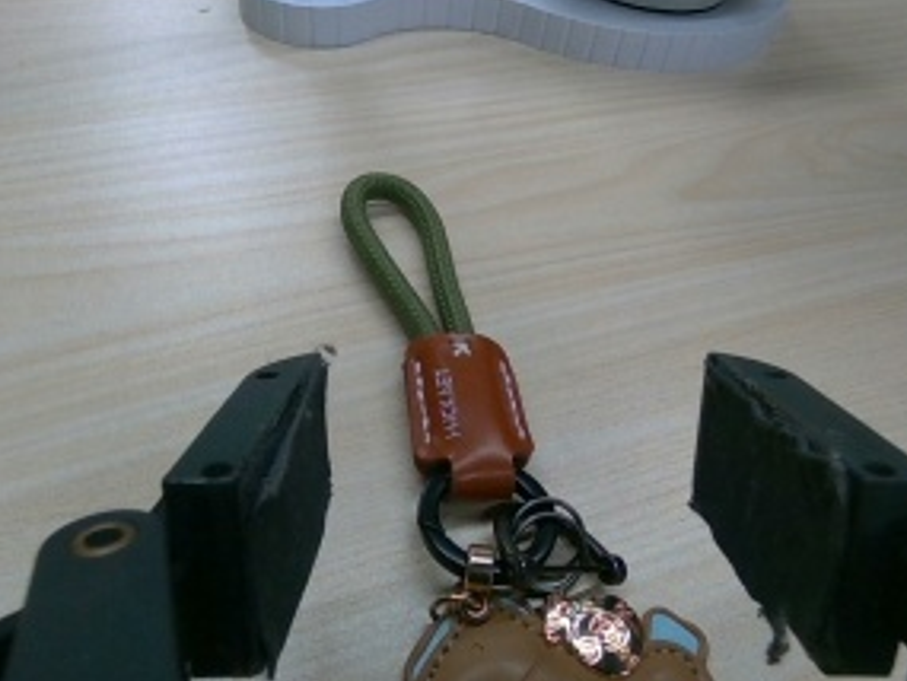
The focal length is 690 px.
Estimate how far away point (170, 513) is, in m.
0.067
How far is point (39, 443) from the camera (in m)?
0.141
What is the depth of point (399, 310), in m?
0.170
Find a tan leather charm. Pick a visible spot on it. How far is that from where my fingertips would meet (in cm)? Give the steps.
Where the fingertips would meet: pixel (517, 399), depth ≈ 11.4 cm
Tan leather charm: pixel (469, 428), depth ≈ 14.0 cm
Ahead = object depth − fingertip depth = 14.0 − 11.4 = 2.6 cm
Right of the fingertips ≈ -0.7 cm
Down from the fingertips ≈ 0.8 cm
Straight-line distance = √(ahead² + right² + down²) = √(2.6² + (-0.7)² + 0.8²) = 2.8 cm
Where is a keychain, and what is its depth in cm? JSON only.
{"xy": [539, 660], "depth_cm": 11.6}
